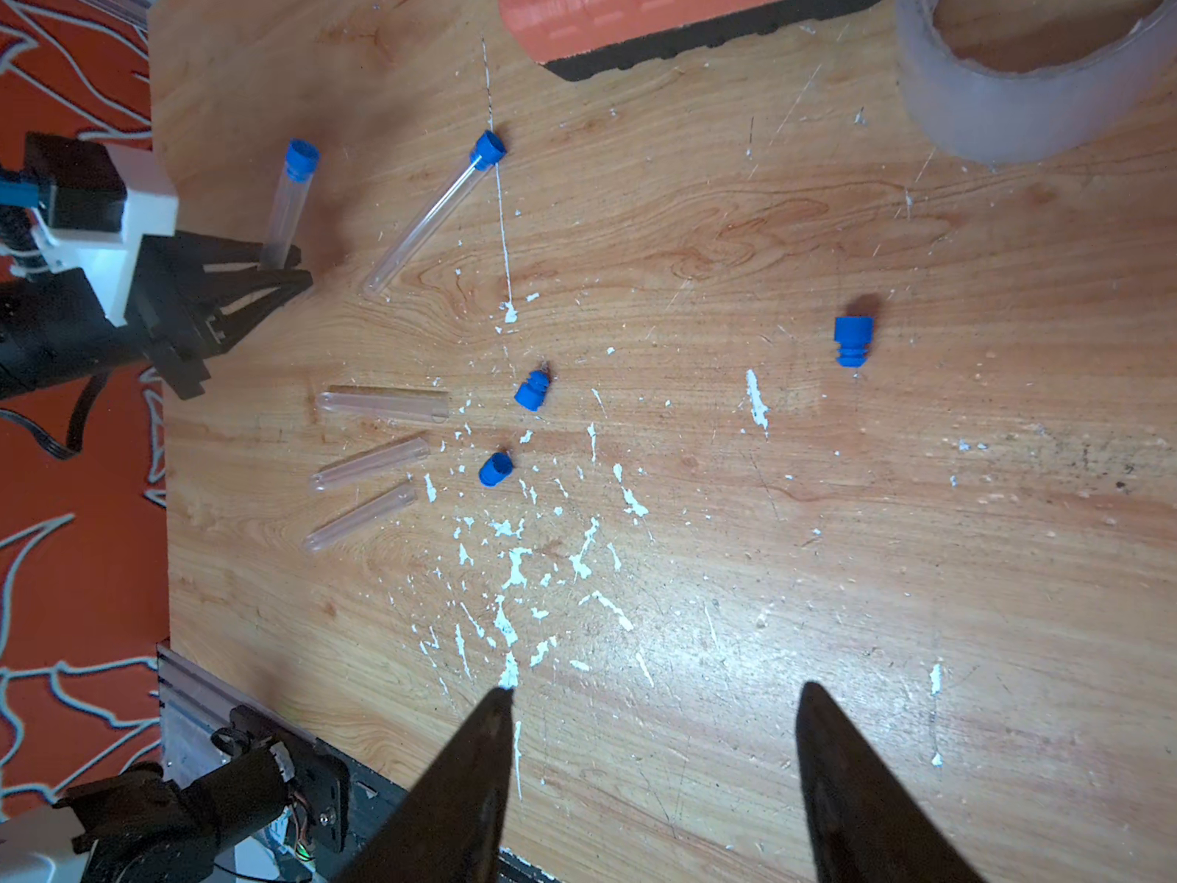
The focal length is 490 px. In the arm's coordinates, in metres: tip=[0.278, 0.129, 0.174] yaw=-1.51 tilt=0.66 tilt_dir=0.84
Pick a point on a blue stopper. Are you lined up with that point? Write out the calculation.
Blue stopper: pixel (851, 326)
Going straight down, the gripper lands at: (821, 540)
Offset right in the image: about 0.014 m
Offset up in the image: about 0.092 m
Image right, in the arm's axes = (cos(yaw), sin(yaw)) = (cos(-1.51), sin(-1.51)) = (0.061, -0.998)
Image up, in the arm's axes = (-sin(yaw), cos(yaw)) = (0.998, 0.061)
Move = offset right * image right + offset up * image up = 0.014 * (0.061, -0.998) + 0.092 * (0.998, 0.061) = (0.093, -0.008) m
Target = tip + move = (0.278, 0.129) + (0.093, -0.008) = (0.371, 0.121) m
Length of the move = sqrt(0.093^2 + (-0.008)^2) = 0.093 m
Lined up (within 0.02 m)? 0.093 >= 0.02, so no
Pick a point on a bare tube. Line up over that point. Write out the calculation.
Bare tube: pixel (380, 507)
Going straight down, the gripper lands at: (821, 540)
Offset right in the image: about -0.335 m
Offset up in the image: about -0.014 m, after correcting for the viewing angle (in raw pixels, the point is above the landing spot)
Image right, in the arm's axes = (cos(yaw), sin(yaw)) = (cos(-1.51), sin(-1.51)) = (0.061, -0.998)
Image up, in the arm's axes = (-sin(yaw), cos(yaw)) = (0.998, 0.061)
Move = offset right * image right + offset up * image up = -0.335 * (0.061, -0.998) + (-0.014) * (0.998, 0.061) = (-0.034, 0.333) m
Target = tip + move = (0.278, 0.129) + (-0.034, 0.333) = (0.244, 0.462) m
Length of the move = sqrt((-0.034)^2 + 0.333^2) = 0.335 m
Lined up already (within 0.02 m)? 0.335 >= 0.02, so no
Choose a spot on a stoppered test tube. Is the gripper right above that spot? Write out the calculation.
Stoppered test tube: pixel (488, 151)
Going straight down, the gripper lands at: (821, 540)
Offset right in the image: about -0.206 m
Offset up in the image: about 0.212 m
Image right, in the arm's axes = (cos(yaw), sin(yaw)) = (cos(-1.51), sin(-1.51)) = (0.061, -0.998)
Image up, in the arm's axes = (-sin(yaw), cos(yaw)) = (0.998, 0.061)
Move = offset right * image right + offset up * image up = -0.206 * (0.061, -0.998) + 0.212 * (0.998, 0.061) = (0.199, 0.219) m
Target = tip + move = (0.278, 0.129) + (0.199, 0.219) = (0.477, 0.348) m
Length of the move = sqrt(0.199^2 + 0.219^2) = 0.296 m
Lined up (within 0.02 m)? 0.296 >= 0.02, so no
